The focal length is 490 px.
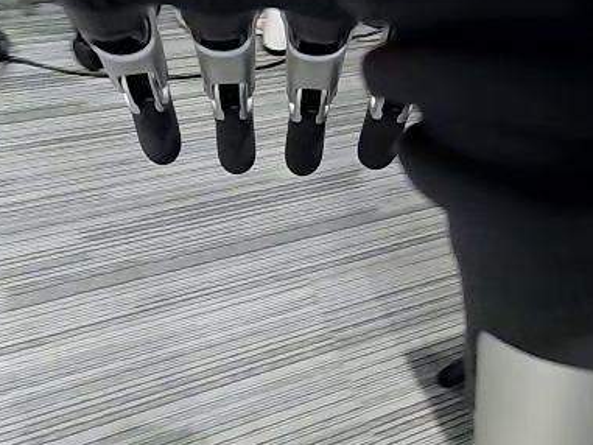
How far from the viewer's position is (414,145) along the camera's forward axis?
74mm

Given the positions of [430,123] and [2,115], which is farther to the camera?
[2,115]

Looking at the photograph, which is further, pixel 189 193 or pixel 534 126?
pixel 189 193

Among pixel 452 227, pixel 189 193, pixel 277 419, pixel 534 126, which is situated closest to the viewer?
pixel 534 126

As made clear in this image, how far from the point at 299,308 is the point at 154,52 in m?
0.527

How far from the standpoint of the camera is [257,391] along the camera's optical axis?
0.561m

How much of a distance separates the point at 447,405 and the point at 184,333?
0.336m

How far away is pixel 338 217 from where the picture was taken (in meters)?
0.720

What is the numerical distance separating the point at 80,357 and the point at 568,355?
22.77 inches

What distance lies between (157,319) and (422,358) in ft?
1.111

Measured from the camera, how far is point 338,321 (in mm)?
626

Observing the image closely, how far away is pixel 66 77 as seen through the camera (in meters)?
0.786

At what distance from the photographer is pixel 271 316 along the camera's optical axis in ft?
2.021

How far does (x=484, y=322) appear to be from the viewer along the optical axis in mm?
82

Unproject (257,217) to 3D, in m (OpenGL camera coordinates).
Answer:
(-0.057, 0.008, -0.698)

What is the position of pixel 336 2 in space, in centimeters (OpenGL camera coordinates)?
(0.5, 3.0, -6.9)

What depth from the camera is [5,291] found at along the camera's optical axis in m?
0.583

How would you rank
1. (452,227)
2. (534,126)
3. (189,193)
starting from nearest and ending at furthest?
(534,126)
(452,227)
(189,193)

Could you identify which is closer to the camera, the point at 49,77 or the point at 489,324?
the point at 489,324

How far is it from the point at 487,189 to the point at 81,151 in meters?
0.738

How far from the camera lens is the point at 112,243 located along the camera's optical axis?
64.2 centimetres

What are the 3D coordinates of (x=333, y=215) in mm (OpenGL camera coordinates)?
(54, 10, -719)
